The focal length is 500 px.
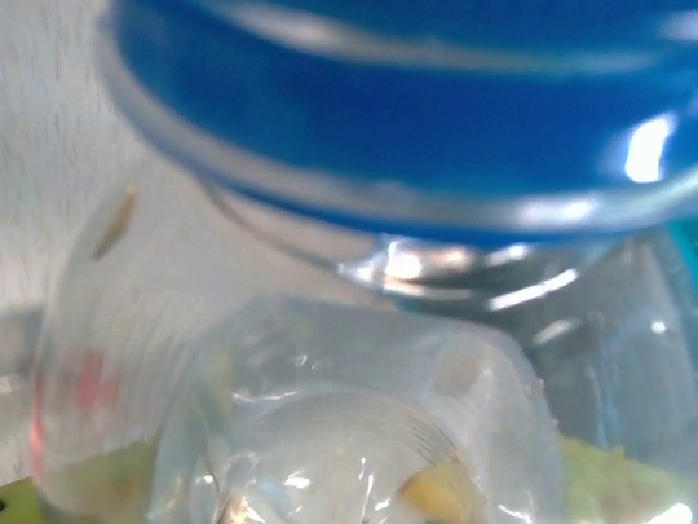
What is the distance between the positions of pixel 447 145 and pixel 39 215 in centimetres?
22.5

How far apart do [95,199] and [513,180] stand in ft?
0.810

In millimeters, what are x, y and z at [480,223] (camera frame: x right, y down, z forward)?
(58, -17, 223)

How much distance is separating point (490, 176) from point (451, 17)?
7.4 centimetres

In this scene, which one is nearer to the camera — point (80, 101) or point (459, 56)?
point (459, 56)

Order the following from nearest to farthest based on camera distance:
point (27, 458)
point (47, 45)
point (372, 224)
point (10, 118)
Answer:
point (372, 224), point (27, 458), point (10, 118), point (47, 45)

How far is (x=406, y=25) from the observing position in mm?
227

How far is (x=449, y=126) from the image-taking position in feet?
0.741

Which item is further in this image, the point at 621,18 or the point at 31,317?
the point at 31,317

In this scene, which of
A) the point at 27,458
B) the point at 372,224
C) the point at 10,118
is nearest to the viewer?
the point at 372,224

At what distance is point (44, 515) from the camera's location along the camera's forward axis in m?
0.060

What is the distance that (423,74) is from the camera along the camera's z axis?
0.224 metres

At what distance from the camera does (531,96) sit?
9.18 inches

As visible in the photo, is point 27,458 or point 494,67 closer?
point 494,67

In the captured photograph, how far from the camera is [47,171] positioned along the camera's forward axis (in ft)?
0.950

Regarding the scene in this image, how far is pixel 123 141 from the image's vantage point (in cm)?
33.8

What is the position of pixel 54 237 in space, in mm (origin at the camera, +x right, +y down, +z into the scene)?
(-167, -14, 285)

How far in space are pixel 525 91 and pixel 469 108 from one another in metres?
0.029

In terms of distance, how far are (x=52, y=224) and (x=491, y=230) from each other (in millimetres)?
240

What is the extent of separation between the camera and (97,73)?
333 mm

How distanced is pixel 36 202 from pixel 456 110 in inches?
9.16

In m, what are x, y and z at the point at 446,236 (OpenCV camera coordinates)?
(0.043, -0.011, 0.221)

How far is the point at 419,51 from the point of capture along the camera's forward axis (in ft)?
0.741
